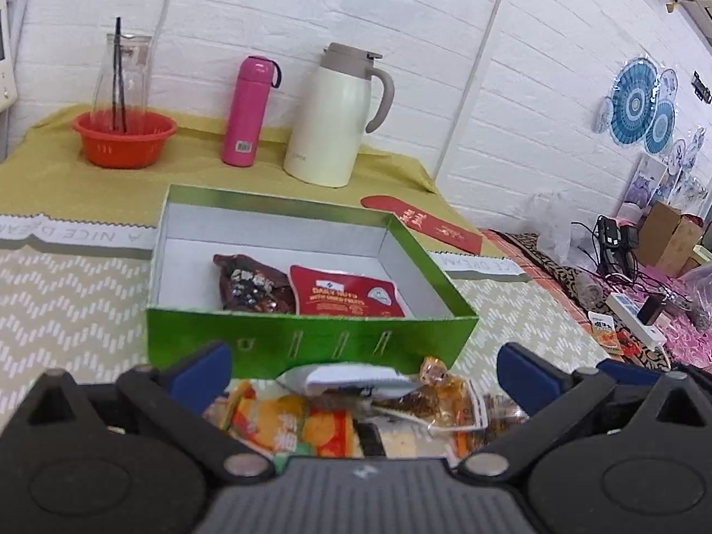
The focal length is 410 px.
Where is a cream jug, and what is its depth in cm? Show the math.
Position in the image: (339, 115)
Opposite edges: (301, 104), (377, 129)
Size in pixels = sqrt((377 - 301)^2 + (129 - 104)^2) = 80 px
Actual size ≈ 14.4 cm
Distance from the camera = focal length * actual size / size in pixels = 410 * 14.4 / 80 = 73.8 cm
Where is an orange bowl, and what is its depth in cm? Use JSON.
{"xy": [124, 137], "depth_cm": 50.2}
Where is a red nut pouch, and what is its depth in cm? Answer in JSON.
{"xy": [348, 293], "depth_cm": 42.1}
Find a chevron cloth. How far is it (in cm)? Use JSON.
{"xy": [26, 309], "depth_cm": 26.1}
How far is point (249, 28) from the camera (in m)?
0.653
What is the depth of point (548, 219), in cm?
111.1
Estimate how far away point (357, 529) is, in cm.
4.6
